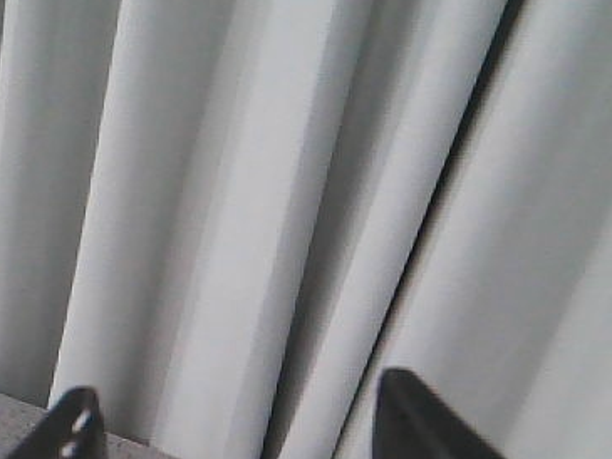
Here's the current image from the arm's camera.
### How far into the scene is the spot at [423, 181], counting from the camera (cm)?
57.9 cm.

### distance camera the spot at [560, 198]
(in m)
0.597 m.

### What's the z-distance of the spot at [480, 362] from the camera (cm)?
63.6 cm.

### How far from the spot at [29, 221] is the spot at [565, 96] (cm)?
42.0 cm.

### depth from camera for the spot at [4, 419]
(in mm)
663 mm.

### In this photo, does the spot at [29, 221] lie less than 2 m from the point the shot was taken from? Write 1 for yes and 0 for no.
1

